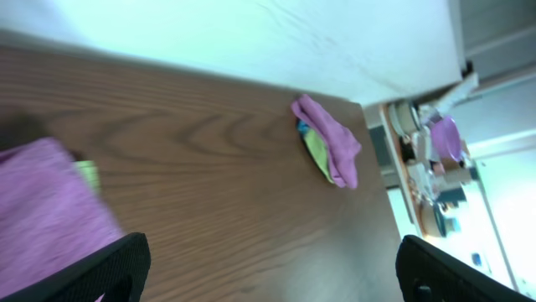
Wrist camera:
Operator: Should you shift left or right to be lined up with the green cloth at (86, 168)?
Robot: Left
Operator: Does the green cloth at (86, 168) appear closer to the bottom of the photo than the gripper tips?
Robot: No
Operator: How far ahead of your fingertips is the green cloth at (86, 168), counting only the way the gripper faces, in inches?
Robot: About 6.2 in
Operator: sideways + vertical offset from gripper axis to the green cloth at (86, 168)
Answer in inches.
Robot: Left 7.0 in; down 2.3 in
